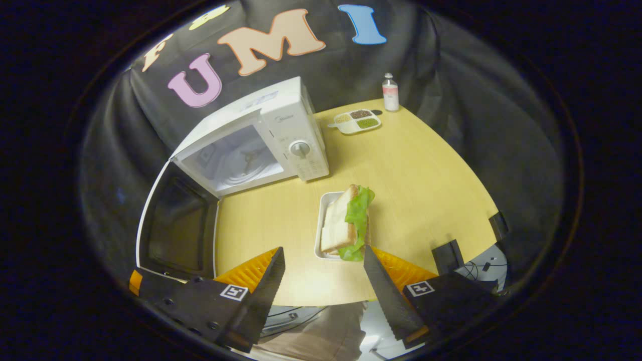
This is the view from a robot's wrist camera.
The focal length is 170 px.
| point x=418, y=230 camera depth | 28.0 cm |
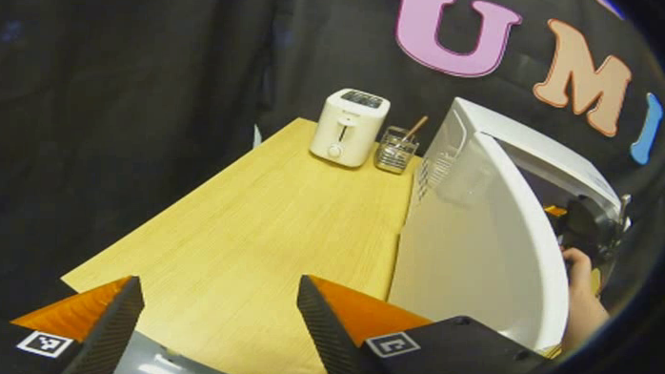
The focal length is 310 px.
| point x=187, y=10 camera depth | 41.2 cm |
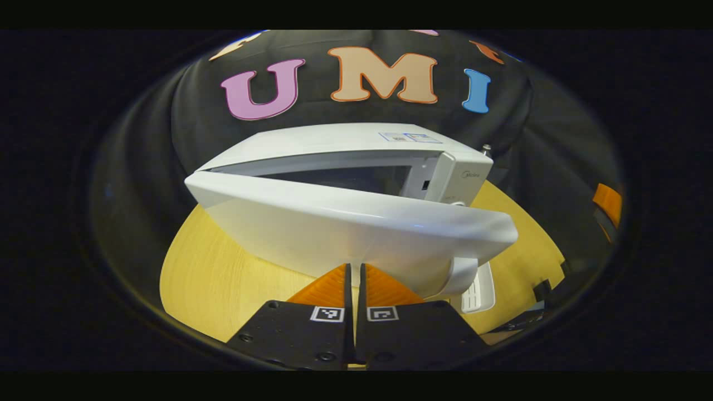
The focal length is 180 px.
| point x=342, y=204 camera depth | 11.1 cm |
